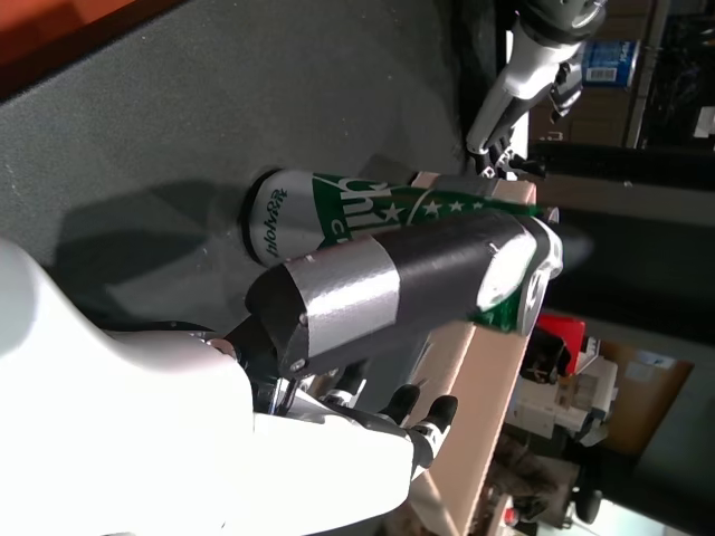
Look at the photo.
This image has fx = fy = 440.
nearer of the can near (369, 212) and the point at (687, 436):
can near (369, 212)
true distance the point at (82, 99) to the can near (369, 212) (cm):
10.5
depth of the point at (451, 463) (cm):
37.6
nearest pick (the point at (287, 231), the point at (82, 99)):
point at (82, 99)
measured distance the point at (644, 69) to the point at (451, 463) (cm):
252.9
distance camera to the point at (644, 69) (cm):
217.4
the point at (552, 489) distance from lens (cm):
200.0
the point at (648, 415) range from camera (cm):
358.5
